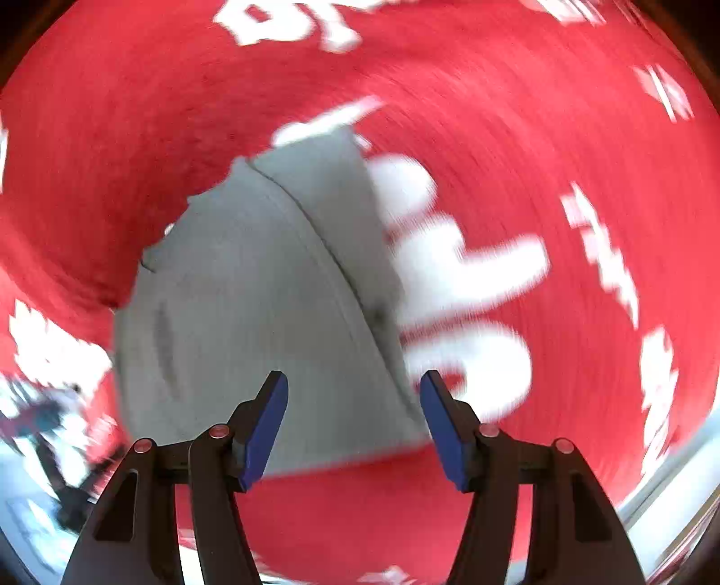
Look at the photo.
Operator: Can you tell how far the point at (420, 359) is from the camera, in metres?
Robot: 0.184 metres
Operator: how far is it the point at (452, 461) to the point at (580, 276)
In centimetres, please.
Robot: 16.4 centimetres
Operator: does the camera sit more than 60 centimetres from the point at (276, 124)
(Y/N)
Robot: N
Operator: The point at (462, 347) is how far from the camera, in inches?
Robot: 6.9 inches
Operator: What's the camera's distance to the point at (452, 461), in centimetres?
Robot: 7.4 centimetres
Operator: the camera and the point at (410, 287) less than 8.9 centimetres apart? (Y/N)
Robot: N
